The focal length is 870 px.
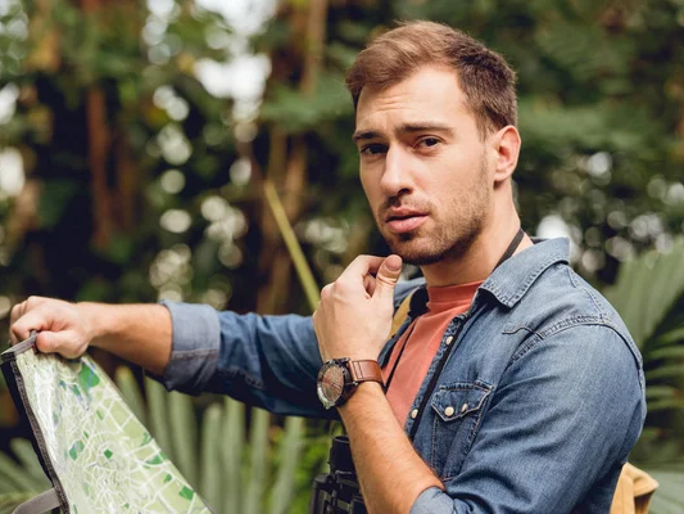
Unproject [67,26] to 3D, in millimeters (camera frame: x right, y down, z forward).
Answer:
(-1091, -915, 3442)

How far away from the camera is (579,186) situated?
3983 mm

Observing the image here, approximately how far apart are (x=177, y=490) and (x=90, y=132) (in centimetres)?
264

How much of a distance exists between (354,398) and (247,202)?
301 centimetres

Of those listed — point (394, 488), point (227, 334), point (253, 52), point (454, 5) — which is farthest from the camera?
point (253, 52)

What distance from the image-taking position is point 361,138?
155 cm

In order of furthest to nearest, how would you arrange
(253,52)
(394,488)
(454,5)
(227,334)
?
(253,52) > (454,5) > (227,334) > (394,488)

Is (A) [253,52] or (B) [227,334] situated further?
(A) [253,52]

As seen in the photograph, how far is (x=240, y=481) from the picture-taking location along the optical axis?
221 cm

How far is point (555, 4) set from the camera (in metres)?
3.48

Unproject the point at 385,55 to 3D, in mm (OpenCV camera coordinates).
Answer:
(75, -347, 1509)

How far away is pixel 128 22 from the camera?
3.82 metres

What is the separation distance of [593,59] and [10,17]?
2326 millimetres

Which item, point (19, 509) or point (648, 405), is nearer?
point (19, 509)

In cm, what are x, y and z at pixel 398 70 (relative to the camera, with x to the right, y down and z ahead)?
(10, -32, 148)

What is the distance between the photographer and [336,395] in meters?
1.31

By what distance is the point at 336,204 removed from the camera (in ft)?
12.5

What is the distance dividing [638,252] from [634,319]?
1930 millimetres

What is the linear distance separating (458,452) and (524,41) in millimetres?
2775

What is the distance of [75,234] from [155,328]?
2.24 metres

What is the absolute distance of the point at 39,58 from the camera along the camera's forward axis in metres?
3.78

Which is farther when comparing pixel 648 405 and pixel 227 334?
pixel 648 405

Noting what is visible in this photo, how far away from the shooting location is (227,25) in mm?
3922
